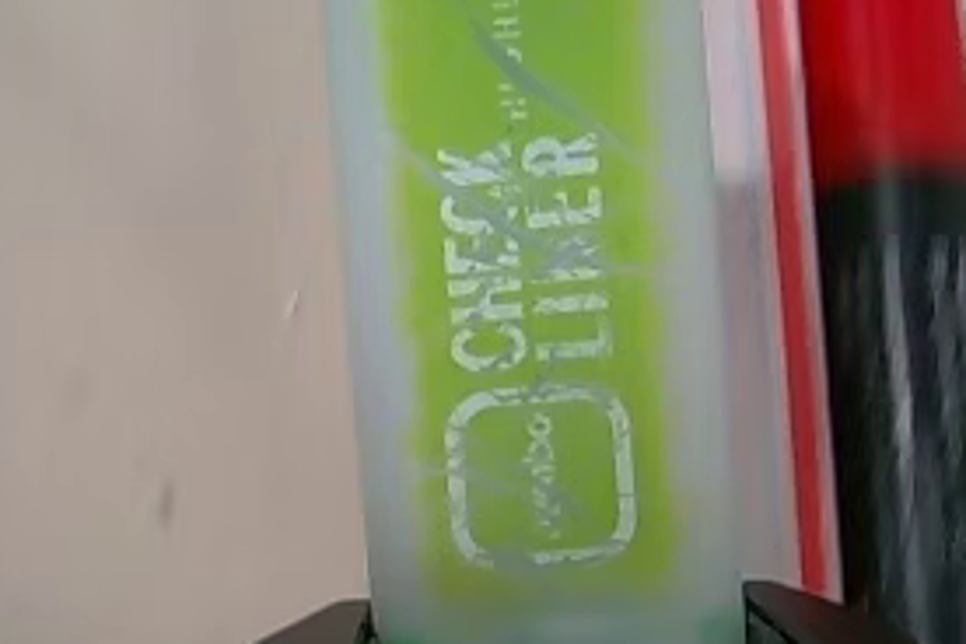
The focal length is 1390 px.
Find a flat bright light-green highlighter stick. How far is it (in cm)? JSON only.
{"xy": [516, 236], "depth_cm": 8.6}
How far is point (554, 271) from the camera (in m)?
0.086
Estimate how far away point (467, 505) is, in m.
0.087
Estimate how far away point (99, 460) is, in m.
0.140
